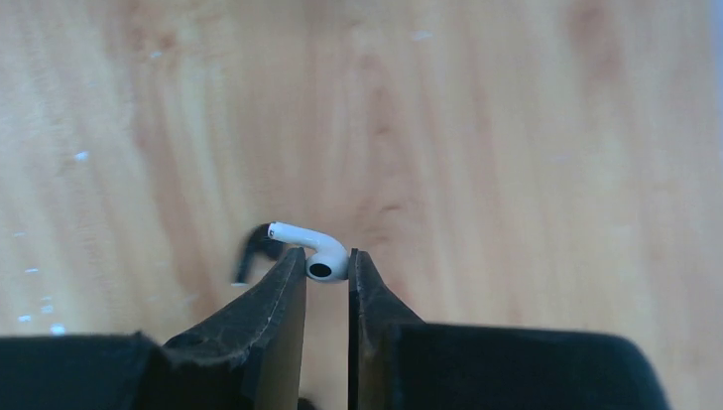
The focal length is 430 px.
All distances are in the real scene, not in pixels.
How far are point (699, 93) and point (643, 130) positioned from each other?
0.256ft

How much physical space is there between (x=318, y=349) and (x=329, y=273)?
0.086 metres

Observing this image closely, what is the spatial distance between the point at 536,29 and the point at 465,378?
0.948ft

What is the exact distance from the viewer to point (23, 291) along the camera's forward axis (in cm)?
15.3

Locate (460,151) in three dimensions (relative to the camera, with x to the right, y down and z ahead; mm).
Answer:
(56, -31, 247)

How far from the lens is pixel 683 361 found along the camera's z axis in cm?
35.4

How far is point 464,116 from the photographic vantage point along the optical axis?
0.248 meters

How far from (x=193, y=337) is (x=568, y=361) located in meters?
0.061

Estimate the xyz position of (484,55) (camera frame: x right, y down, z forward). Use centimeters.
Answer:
(7.2, -8.8, 25.4)

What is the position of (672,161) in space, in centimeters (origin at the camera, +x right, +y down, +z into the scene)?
(24.1, -3.4, 34.1)

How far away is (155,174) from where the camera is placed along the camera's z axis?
0.572ft

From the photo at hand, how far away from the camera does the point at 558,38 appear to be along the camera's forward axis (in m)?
0.282

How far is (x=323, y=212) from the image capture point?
0.209 metres

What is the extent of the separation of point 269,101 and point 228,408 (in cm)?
16.3

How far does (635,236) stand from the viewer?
32.2 centimetres

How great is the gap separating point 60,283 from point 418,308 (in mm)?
170

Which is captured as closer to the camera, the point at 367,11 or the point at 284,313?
the point at 284,313

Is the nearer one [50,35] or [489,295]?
[50,35]

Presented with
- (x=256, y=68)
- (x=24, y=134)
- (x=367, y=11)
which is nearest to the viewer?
(x=24, y=134)

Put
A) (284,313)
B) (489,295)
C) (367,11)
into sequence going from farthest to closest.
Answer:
(489,295) > (367,11) > (284,313)

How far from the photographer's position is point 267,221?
0.196m

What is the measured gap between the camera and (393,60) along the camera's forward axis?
0.226 m

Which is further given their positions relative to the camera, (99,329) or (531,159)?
(531,159)
